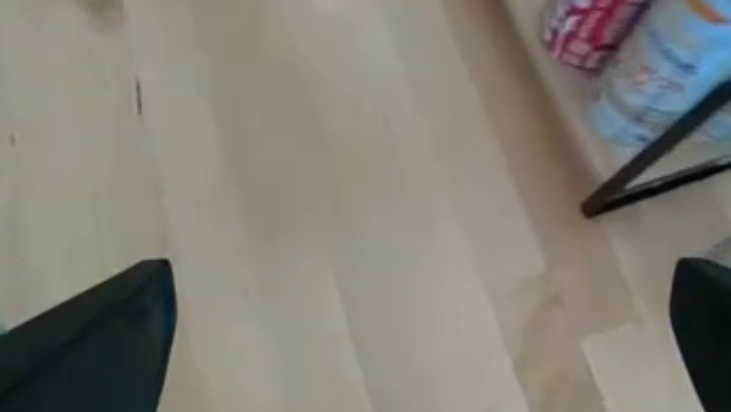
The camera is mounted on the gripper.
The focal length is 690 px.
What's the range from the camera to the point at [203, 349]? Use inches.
17.0 inches
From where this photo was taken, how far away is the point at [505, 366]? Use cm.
44.3 centimetres
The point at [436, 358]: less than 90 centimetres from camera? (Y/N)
Y
